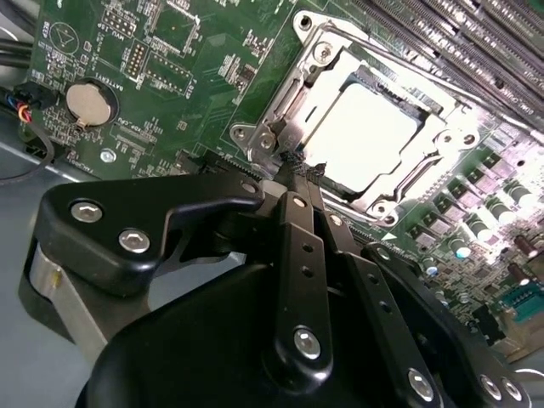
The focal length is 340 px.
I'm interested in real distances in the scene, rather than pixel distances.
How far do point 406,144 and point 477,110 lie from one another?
0.03 metres

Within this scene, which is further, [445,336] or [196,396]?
[445,336]

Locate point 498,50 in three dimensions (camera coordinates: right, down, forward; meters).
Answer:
(0.093, -0.062, 0.136)

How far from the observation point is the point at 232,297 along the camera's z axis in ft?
0.25

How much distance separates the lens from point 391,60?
0.14m

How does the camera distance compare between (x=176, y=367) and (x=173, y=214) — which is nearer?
(x=176, y=367)

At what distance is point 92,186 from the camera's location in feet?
0.26

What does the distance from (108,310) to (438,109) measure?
5.98 inches

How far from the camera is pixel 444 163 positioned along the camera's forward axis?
0.17 m

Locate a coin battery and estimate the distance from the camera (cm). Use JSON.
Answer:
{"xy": [86, 100], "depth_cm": 15.1}

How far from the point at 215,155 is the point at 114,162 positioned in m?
0.05

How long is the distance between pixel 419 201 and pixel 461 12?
0.291ft

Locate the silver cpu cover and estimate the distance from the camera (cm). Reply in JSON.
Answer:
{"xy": [292, 89], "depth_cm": 14.4}

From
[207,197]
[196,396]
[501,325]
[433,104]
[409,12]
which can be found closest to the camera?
[196,396]

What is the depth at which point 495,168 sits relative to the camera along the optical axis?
160 mm

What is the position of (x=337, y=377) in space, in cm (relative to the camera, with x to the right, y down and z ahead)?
(1.3, 3.5, 6.7)

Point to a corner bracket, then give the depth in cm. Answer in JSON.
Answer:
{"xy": [265, 140], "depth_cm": 15.8}

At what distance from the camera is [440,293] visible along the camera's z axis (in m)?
0.21

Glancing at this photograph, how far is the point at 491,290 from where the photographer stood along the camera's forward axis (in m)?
0.21

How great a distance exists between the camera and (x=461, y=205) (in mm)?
175
